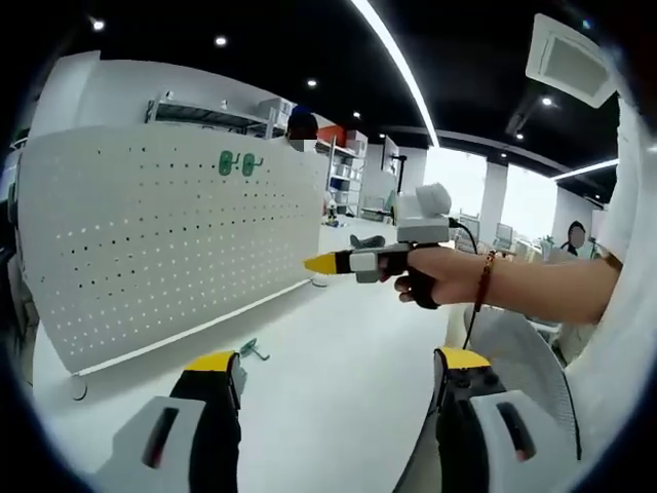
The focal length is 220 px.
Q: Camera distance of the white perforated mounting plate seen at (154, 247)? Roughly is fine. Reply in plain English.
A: Its depth is about 25 centimeters.
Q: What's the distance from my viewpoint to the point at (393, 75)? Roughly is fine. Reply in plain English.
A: 244 centimeters.
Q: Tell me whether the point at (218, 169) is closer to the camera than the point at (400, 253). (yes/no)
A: No
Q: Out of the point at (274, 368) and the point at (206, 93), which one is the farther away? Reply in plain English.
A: The point at (206, 93) is the more distant one.
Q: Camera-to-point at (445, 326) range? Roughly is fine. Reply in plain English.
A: 49 centimeters from the camera.
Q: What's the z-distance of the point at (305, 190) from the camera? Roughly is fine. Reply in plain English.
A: Estimated at 53 centimeters.
